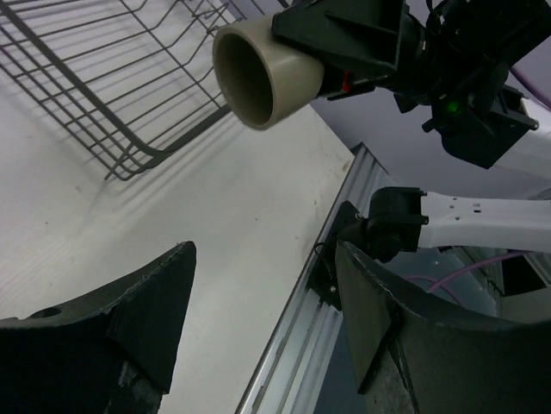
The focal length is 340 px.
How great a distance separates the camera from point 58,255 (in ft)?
0.980

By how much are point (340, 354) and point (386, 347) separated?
414mm

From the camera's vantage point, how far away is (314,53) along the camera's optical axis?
200mm

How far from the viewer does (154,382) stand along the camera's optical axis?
0.338 feet

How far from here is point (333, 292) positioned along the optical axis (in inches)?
19.10

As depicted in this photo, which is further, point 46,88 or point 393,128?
point 393,128

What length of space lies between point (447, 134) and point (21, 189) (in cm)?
39.1

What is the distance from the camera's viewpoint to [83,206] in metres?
0.329

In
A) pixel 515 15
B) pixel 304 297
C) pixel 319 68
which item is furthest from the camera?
pixel 304 297

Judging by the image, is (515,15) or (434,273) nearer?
(515,15)

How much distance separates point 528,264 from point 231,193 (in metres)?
1.328

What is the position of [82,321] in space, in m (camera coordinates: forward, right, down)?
(0.068, -0.041, 0.023)

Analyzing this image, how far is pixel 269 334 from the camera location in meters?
0.408

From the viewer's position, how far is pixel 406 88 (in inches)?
11.41

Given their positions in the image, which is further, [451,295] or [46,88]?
[451,295]

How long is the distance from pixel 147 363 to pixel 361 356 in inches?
2.54

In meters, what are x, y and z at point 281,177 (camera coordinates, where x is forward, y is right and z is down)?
(0.538, 0.000, -0.052)

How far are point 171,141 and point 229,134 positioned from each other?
9.9 centimetres

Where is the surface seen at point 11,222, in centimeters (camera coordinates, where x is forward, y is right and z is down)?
(28.6, -23.2, 1.1)

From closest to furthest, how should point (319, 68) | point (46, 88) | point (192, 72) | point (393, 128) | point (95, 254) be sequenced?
point (319, 68), point (95, 254), point (46, 88), point (192, 72), point (393, 128)

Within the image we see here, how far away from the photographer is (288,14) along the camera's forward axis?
18.7 centimetres

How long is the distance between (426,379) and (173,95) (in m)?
0.470

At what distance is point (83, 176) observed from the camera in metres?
0.340
